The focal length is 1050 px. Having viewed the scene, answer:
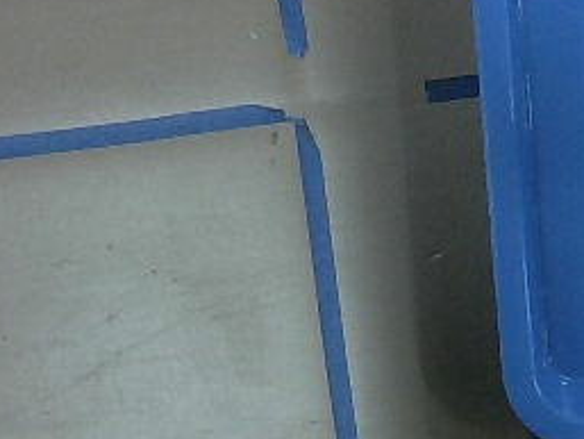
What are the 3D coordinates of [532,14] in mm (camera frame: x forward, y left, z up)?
(462, -107, 91)

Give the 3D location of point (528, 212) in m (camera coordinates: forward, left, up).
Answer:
(0.455, -0.103, 0.003)

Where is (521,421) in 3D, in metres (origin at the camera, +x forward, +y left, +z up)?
(0.485, -0.107, -0.094)

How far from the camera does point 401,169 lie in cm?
47.6

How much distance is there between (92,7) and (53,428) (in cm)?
19.4

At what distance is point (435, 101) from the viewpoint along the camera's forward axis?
471 mm

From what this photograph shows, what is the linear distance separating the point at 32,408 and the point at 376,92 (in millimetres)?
216

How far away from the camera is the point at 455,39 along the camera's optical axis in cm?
46.7

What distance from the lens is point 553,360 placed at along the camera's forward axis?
479 millimetres

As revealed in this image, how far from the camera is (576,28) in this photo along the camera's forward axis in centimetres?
46.1

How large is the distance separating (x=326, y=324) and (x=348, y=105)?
0.10m

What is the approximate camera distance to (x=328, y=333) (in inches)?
19.20

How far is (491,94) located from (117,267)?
0.19 m

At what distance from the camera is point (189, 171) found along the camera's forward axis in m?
0.48

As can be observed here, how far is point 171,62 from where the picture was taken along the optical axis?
1.570 ft

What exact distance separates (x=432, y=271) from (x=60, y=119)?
18.2 centimetres

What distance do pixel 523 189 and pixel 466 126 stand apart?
1.71 inches

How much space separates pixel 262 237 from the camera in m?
0.48
